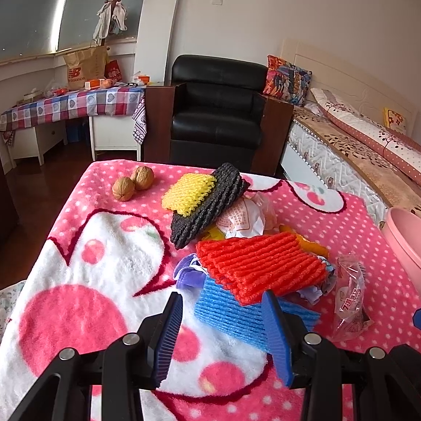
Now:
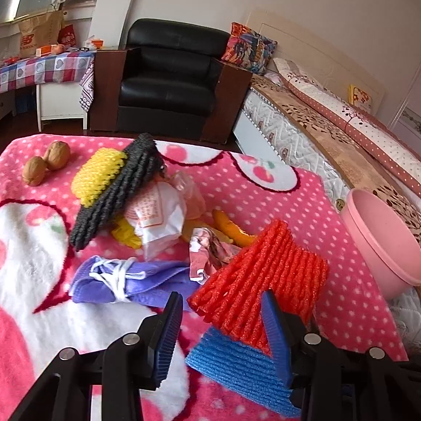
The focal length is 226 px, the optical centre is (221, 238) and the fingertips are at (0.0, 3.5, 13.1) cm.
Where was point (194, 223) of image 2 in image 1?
[268, 233]
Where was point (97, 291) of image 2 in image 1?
[198, 277]
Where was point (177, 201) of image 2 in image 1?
[258, 213]
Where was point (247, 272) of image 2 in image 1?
[312, 273]
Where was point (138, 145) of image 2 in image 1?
[223, 171]
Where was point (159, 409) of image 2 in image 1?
[242, 371]
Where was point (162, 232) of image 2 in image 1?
[250, 235]
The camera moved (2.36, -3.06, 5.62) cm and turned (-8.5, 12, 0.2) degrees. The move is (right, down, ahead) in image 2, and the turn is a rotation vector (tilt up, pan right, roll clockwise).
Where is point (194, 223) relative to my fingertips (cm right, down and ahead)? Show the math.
In image 1: (268, 233)
Lens distortion: small
With the camera's turn undone = (268, 233) rotated by (8.5, -12, -0.2) degrees = (220, 199)
Parallax in x = 220 - 194 = 26 px
Pixels from centre = 220 - 221 = -1 px
Depth = (focal length · move right - pixels from centre · move ahead) / parallax = (226 · 2.36 - (-1) · 5.62) / 26 = (533.36 - (-5.62)) / 26 = 538.98 / 26 = 20.7 cm
Right of the camera = (x - centre x) · depth / focal length = (194 - 221) · 20.7 / 226 = -2.5 cm
Down from the camera = (y - centre y) · depth / focal length = (223 - 238) · 20.7 / 226 = -1.4 cm
From the fingertips = (right, down, depth) - fingertips = (-2.5, -1.4, 20.7) - (0.0, 3.5, 13.1) = (-2.5, -4.9, 7.6) cm
Between the fingers? no
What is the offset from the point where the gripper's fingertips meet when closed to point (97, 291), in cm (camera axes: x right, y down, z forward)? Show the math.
In image 1: (198, 277)
Lens distortion: too large to triangulate
Depth ≈ 13.5 cm
Right of the camera ≈ -8.6 cm
Down from the camera ≈ 3.6 cm
From the fingertips = (right, down, depth) - fingertips = (-8.6, 3.6, 13.5) - (0.0, 3.5, 13.1) = (-8.6, 0.1, 0.4) cm
Between the fingers? no
